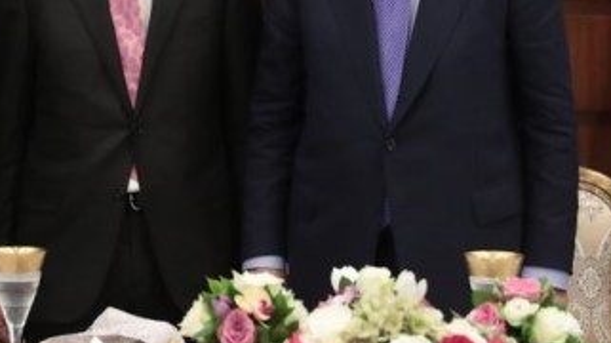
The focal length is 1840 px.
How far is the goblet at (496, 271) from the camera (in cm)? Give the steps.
Edges: (467, 268), (521, 268)
Physical size ≈ 6.6 cm
Size in pixels = 521 - 467 = 54 px
Depth = focal length * physical size / size in pixels = 1840 * 6.6 / 54 = 224.9 cm
